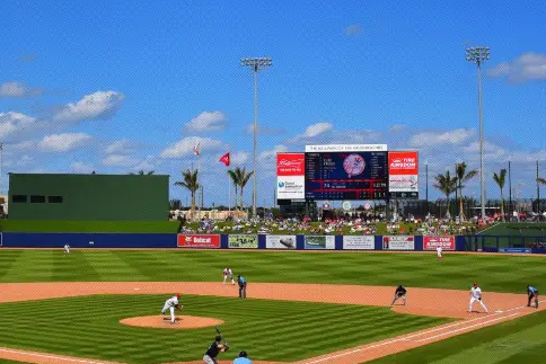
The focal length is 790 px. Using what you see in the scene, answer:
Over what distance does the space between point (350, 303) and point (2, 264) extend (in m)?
32.0

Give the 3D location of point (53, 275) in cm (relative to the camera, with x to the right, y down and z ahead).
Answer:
(-1510, 647, 5340)

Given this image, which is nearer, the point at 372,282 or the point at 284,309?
the point at 284,309

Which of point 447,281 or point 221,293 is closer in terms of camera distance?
point 221,293

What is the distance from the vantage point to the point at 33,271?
5627 centimetres

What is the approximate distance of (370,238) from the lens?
81.1 meters

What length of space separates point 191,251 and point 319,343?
4986 cm

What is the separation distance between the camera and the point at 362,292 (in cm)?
4671

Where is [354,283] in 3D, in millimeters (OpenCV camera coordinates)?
(5293, 6620, 52182)

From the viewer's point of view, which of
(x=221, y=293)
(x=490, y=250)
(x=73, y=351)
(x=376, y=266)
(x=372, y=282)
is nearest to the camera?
(x=73, y=351)

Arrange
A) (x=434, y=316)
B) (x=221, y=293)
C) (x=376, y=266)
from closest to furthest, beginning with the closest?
(x=434, y=316)
(x=221, y=293)
(x=376, y=266)

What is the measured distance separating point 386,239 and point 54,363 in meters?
60.0

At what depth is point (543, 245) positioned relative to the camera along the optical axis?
78.7 m

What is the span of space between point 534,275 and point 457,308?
1918 cm

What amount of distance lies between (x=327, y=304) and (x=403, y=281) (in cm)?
1475

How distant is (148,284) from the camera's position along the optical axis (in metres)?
48.7

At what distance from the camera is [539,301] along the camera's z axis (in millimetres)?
42373

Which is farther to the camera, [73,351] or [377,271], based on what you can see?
[377,271]

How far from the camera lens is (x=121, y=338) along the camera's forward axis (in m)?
28.3

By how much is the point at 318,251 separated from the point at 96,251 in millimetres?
21764

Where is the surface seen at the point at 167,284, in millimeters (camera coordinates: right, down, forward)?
(-6566, 6382, 48723)

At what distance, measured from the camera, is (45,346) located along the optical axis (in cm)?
2660

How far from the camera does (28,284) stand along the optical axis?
4785 centimetres
